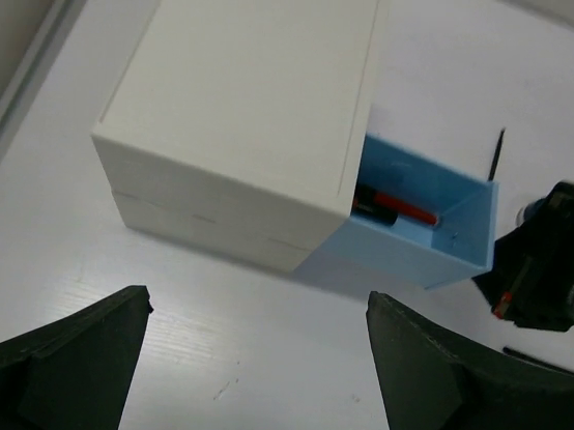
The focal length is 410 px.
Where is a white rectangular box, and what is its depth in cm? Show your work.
Pixel: (228, 134)
Endpoints: (114, 92), (362, 140)
Apparent size = sqrt((362 - 114)**2 + (140 - 92)**2) = 253 px
Real size ~ 16.5 cm
Depth = focal length * real size / apparent size = 410 * 16.5 / 253 = 26.7 cm
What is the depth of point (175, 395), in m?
0.358
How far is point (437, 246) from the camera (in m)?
0.351
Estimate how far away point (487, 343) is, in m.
0.435
